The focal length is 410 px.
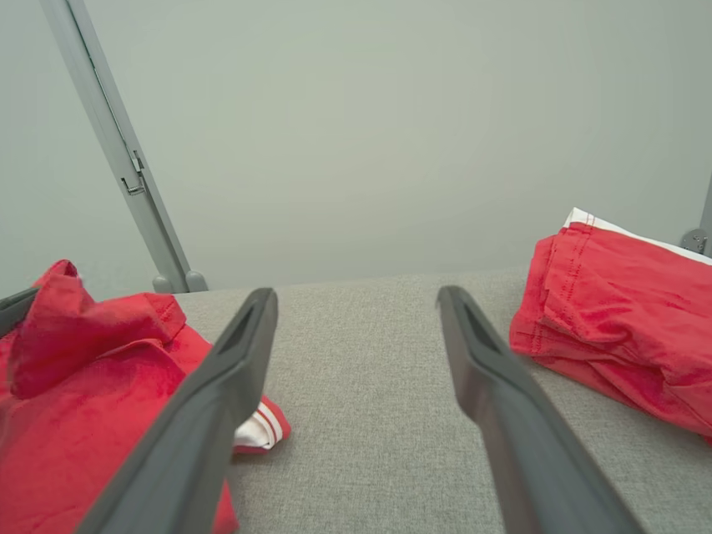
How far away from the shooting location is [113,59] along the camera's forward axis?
64.8cm

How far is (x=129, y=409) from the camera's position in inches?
8.92

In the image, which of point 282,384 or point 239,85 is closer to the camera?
point 282,384

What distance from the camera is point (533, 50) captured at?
0.571 meters

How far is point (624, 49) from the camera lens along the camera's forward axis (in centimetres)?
55.4

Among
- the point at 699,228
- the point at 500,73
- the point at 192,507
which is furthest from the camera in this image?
the point at 699,228

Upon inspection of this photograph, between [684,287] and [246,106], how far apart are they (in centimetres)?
61.4

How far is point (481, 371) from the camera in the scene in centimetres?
8.3

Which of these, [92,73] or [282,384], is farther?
[92,73]

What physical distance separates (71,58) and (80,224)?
0.306 metres

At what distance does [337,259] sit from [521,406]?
0.705 meters

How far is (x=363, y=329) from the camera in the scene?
353mm

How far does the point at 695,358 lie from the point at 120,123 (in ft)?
2.671

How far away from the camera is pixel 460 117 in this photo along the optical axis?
62.6cm

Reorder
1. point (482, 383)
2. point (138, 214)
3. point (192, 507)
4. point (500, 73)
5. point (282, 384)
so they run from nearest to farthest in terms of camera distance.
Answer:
point (192, 507), point (482, 383), point (282, 384), point (500, 73), point (138, 214)

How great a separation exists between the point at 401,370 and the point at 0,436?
0.804 ft

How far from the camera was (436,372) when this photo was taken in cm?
29.4

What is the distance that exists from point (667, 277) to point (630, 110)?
1.415 feet

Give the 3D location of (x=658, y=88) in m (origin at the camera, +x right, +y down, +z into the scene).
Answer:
(0.417, -0.246, 0.570)

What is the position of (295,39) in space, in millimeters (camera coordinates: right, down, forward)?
(-88, -334, 603)

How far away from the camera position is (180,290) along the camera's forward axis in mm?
846

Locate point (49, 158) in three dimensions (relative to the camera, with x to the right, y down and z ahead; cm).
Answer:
(-56.4, -19.9, 73.3)

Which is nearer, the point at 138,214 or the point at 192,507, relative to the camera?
the point at 192,507
